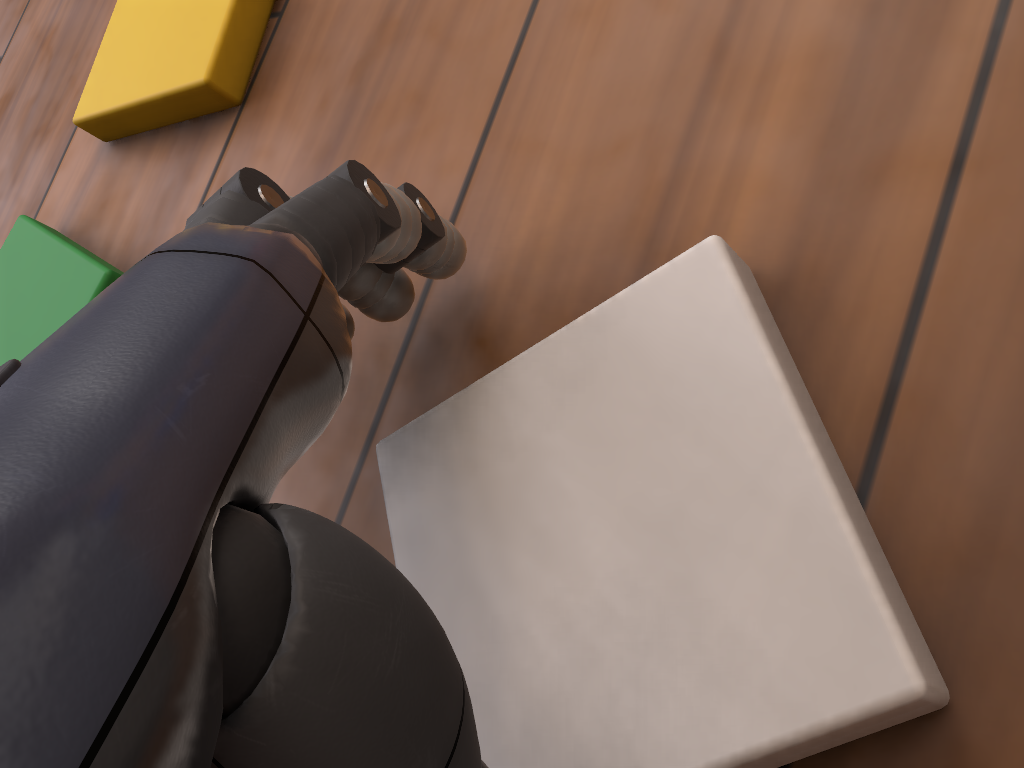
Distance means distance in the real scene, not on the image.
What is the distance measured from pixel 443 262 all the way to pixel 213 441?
124 millimetres

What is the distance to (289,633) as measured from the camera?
9.5 cm

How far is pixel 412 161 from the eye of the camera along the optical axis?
268 mm

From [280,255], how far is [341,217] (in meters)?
0.033

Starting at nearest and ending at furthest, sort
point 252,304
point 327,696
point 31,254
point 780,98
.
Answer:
point 327,696
point 252,304
point 780,98
point 31,254

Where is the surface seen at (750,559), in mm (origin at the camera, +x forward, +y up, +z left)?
(156, -28, -38)

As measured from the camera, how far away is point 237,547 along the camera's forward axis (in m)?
0.096

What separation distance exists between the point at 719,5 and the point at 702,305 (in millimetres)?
85

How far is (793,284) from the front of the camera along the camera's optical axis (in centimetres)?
18.6

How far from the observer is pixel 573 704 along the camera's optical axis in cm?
16.5

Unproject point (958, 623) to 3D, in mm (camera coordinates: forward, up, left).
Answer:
(150, -37, -68)

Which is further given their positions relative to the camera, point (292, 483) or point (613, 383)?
point (292, 483)

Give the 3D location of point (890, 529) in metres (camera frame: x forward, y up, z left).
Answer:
(0.160, -0.024, -0.062)

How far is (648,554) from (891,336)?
57 mm

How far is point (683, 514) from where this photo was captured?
0.165 m

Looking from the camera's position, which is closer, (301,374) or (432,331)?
(301,374)

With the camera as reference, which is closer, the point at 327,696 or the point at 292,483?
the point at 327,696

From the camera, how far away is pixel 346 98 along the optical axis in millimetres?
298

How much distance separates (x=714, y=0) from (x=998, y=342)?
0.107 meters

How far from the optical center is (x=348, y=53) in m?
0.306

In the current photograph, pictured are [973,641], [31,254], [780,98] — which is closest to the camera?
[973,641]

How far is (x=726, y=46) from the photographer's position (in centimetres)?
21.6

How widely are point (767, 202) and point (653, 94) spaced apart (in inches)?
1.78
